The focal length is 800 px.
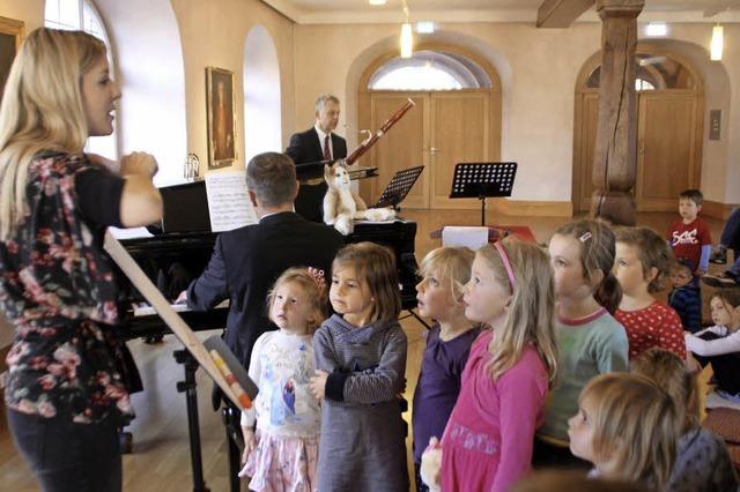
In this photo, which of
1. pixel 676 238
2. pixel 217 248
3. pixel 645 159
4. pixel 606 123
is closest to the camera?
pixel 217 248

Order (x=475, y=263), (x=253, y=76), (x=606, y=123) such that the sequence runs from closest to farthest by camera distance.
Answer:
(x=475, y=263), (x=606, y=123), (x=253, y=76)

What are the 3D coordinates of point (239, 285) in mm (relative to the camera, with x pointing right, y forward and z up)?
(-489, 3008, -150)

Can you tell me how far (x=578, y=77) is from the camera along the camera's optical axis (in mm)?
14133

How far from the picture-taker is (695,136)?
47.9 feet

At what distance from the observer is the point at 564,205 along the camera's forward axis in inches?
547

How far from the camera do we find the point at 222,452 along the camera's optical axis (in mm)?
3992

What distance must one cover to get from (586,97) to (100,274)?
1382 centimetres

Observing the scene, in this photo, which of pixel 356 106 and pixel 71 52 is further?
pixel 356 106

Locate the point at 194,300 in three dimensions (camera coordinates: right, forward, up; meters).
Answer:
(-0.68, 3.10, -0.21)

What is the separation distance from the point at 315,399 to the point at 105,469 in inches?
44.7

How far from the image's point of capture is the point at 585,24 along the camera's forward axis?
43.8 ft

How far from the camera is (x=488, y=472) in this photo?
2010 millimetres

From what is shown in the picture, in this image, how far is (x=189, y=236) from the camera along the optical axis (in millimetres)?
3895

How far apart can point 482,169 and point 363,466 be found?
6385 mm

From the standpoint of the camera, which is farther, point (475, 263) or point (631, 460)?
point (475, 263)

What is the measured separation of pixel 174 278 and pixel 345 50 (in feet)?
33.3

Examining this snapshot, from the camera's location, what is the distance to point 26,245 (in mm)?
1637

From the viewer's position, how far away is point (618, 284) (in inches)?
104

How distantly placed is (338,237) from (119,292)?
5.01ft

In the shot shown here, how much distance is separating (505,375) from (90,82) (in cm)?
116

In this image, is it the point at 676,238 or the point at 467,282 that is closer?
the point at 467,282

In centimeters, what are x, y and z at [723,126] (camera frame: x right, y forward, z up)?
(610, 1380, 207)
